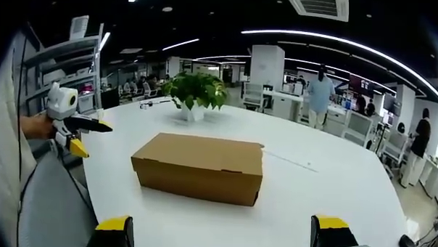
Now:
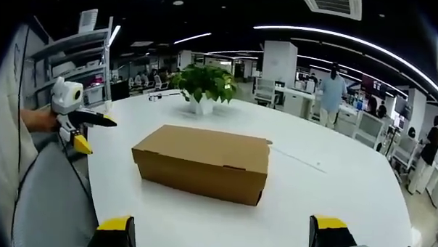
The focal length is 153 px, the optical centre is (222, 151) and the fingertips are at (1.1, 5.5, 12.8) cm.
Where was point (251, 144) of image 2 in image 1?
[245, 149]
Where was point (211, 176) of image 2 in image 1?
[208, 181]
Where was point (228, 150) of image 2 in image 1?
[223, 155]
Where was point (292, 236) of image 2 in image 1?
[290, 233]
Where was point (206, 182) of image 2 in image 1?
[204, 186]
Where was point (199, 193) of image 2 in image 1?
[197, 197]
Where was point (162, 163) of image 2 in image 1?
[160, 170]
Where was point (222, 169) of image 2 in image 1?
[220, 173]
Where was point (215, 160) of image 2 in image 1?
[212, 165]
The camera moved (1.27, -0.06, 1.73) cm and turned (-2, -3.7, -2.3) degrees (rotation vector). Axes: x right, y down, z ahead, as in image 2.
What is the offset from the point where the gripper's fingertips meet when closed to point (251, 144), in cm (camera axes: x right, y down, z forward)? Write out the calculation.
Match in image 1: (245, 149)
Lens distortion: small
Corrected for the turn = (245, 149) rotated by (2, 3.7, 2.3) degrees = (255, 145)
Parallax in x = 255 - 251 = 4 px, too small to triangulate
Depth by eye ≈ 35.3 cm
Right of the camera ≈ 7.0 cm
Down from the camera ≈ -1.5 cm
From the fingertips = (right, down, depth) - fingertips = (7.0, -1.5, 35.3) - (1.1, 5.5, 12.8) = (5.9, -7.0, 22.5) cm
If I closed now, would that point be between the fingertips? no
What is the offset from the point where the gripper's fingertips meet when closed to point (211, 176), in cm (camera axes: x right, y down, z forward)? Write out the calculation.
Match in image 1: (208, 181)
Lens distortion: small
Corrected for the turn = (208, 181) rotated by (2, 3.7, 2.3) degrees = (217, 175)
Parallax in x = 217 - 211 = 6 px, too small to triangulate
Depth by eye ≈ 29.1 cm
Right of the camera = (x - centre x) · depth / focal length = (211 - 222) · 29.1 / 153 = -2.1 cm
Down from the camera = (y - centre y) · depth / focal length = (176 - 151) · 29.1 / 153 = 4.8 cm
From the fingertips = (right, down, depth) - fingertips = (-2.1, 4.8, 29.1) - (1.1, 5.5, 12.8) = (-3.2, -0.7, 16.3) cm
If I closed now, would that point be between the fingertips? no
